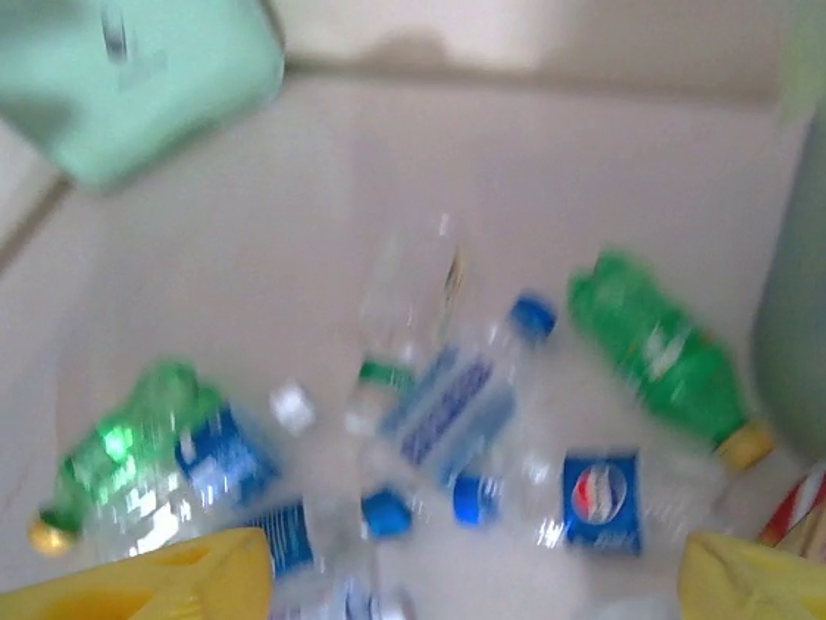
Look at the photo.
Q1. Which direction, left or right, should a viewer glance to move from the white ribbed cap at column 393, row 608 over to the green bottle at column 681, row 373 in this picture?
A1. right

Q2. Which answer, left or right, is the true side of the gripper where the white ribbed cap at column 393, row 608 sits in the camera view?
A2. left

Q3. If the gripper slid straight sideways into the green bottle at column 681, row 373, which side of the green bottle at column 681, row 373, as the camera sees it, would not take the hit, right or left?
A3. right

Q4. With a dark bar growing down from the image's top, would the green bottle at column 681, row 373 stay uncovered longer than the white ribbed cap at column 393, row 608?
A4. no

